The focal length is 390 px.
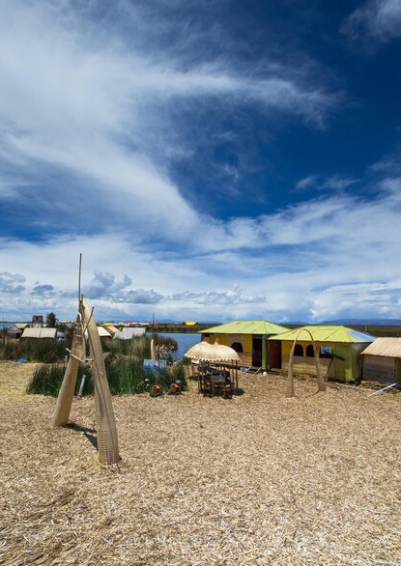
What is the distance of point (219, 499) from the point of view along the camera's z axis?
18.8 ft

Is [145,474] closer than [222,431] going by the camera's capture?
Yes

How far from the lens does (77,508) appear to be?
538 cm

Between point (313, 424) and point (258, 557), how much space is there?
645 cm

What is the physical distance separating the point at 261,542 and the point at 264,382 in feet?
43.8

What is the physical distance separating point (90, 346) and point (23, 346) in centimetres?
2134

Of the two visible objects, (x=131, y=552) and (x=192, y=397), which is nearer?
(x=131, y=552)

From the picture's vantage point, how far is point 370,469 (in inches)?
278

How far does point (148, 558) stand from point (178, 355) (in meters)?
27.4

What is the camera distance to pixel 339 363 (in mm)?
16977

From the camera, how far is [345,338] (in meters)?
16.8

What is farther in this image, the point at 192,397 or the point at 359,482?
the point at 192,397

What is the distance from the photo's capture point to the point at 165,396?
13.9 metres

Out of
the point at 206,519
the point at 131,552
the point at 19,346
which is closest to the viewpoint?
the point at 131,552

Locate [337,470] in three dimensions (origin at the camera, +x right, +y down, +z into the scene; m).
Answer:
(2.47, 3.40, 6.98)

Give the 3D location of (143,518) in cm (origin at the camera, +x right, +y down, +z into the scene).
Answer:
(-75, 313, 515)

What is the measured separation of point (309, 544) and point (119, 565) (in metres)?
2.22

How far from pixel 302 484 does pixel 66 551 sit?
3.76 m

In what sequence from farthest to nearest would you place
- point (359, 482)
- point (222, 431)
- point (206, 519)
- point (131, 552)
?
point (222, 431)
point (359, 482)
point (206, 519)
point (131, 552)

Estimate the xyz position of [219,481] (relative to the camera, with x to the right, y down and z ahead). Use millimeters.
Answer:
(319, 3282, 6399)

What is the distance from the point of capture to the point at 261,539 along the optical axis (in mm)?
4692

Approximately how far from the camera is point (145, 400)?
520 inches

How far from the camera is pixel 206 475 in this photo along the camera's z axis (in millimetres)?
6647
